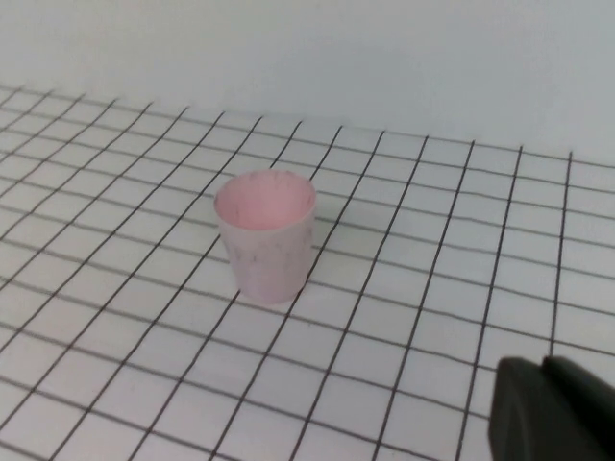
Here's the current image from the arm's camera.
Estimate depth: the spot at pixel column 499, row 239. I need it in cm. 52.8
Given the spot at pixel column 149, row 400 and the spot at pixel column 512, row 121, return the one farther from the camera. spot at pixel column 512, row 121
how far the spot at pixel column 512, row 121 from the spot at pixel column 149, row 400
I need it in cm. 45.2
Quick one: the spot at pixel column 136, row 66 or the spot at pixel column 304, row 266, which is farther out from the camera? spot at pixel column 136, row 66
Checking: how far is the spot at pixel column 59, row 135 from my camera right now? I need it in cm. 69.8
